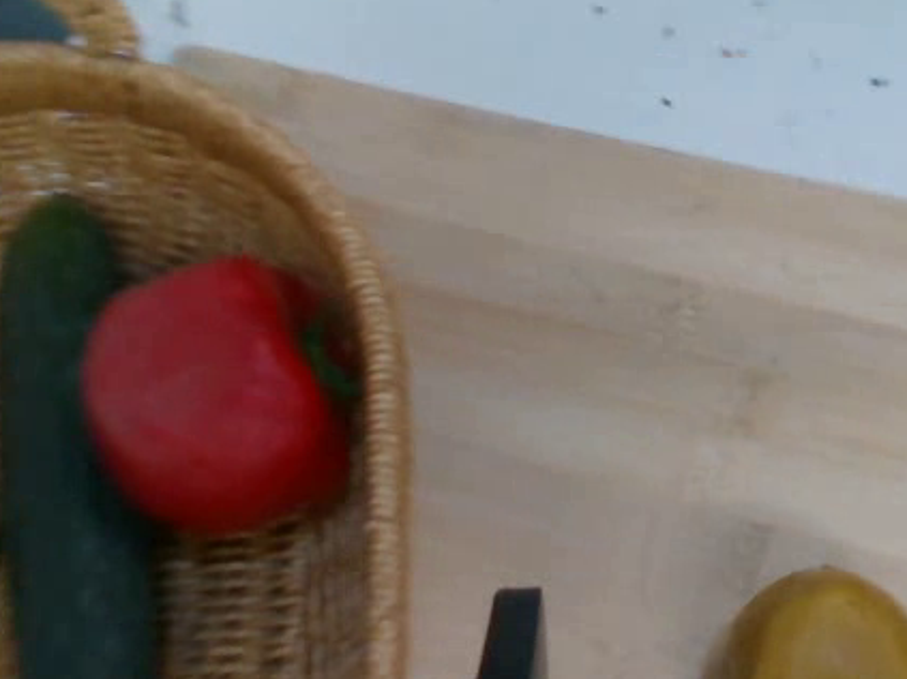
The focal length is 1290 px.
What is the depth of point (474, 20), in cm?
47.0
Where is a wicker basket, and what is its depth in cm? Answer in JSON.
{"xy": [281, 620], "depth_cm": 37.9}
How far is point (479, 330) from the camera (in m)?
0.416
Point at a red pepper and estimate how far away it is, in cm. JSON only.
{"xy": [211, 373], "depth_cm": 33.6}
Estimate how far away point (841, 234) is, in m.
0.415
